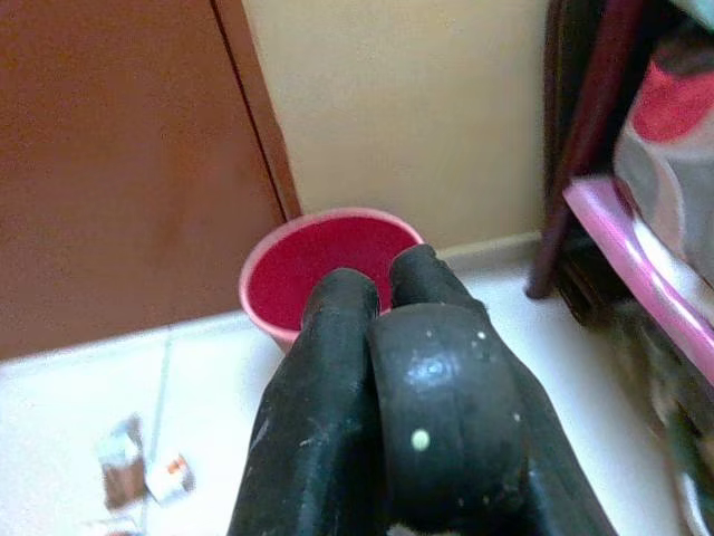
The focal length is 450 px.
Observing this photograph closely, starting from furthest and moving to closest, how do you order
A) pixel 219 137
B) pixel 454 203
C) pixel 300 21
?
pixel 454 203
pixel 219 137
pixel 300 21

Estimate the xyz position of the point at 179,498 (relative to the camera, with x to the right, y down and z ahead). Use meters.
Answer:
(-0.309, 0.404, 0.771)

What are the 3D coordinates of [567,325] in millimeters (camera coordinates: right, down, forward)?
(395, 121, 865)

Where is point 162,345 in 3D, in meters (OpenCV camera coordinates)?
(-0.426, 0.180, 0.974)

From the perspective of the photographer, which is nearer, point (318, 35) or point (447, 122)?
point (318, 35)

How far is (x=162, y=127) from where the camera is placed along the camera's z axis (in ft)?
2.209

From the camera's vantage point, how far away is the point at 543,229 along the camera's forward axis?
0.788m

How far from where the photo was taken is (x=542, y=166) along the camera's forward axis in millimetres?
827

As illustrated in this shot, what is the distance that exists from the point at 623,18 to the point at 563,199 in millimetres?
264

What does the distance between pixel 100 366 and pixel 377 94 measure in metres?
0.800

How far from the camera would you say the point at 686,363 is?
0.560 m

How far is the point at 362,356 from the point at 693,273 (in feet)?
1.976

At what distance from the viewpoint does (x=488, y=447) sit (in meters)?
0.068

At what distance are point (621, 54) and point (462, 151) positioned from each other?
0.284 meters

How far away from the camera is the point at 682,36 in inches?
19.65

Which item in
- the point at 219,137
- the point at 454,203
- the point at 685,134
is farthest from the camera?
the point at 454,203

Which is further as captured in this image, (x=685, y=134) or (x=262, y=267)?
(x=262, y=267)

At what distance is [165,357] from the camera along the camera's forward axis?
3.127 feet

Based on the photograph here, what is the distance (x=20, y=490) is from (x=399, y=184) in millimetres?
882

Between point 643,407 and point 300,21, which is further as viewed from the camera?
point 643,407

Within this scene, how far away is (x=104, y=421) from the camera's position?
2.892 ft

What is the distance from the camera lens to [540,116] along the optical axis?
2.454ft

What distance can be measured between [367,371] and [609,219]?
649 mm
